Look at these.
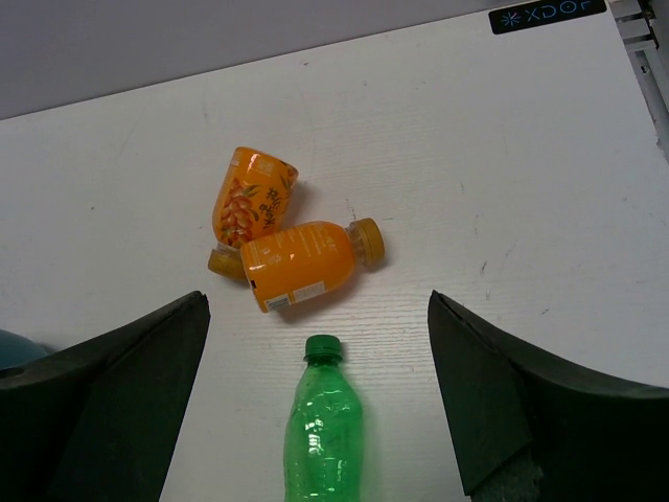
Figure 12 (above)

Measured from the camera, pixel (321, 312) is 14.9 inches away.
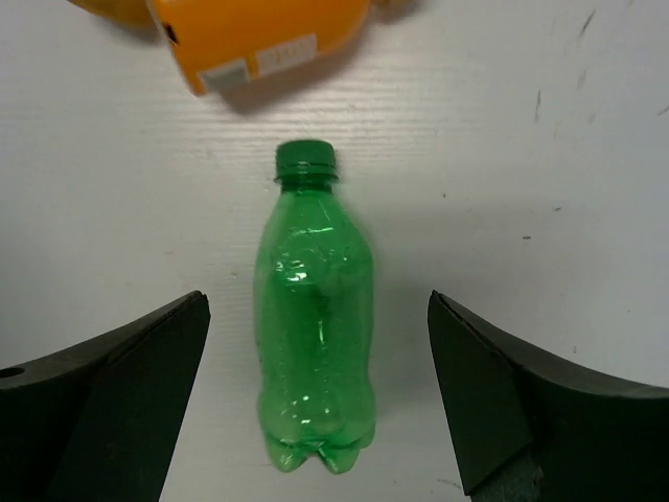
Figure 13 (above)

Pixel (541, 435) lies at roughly 2.7 inches from the camera.
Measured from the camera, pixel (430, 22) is 8.2 inches away.
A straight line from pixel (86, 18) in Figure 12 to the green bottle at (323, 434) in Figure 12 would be 19.3 inches long.
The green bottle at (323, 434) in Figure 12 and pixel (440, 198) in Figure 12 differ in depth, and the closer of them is the green bottle at (323, 434) in Figure 12.
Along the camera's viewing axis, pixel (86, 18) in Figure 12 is 17.3 inches out.
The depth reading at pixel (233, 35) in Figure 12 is 18.3 inches.
